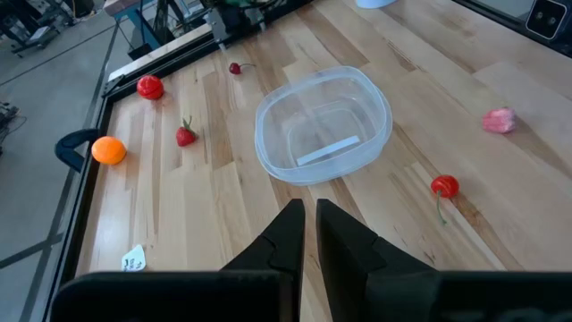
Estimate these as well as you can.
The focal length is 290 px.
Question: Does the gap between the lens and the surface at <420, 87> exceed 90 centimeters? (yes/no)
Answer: No.

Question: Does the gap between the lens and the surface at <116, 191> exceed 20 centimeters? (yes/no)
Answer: Yes.

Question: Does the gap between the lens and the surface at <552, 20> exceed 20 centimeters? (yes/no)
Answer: Yes.

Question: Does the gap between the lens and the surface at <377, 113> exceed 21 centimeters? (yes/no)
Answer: Yes.

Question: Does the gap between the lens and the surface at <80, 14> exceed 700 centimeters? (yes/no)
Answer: No.

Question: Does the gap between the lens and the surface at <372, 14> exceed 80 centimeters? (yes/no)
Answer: No.

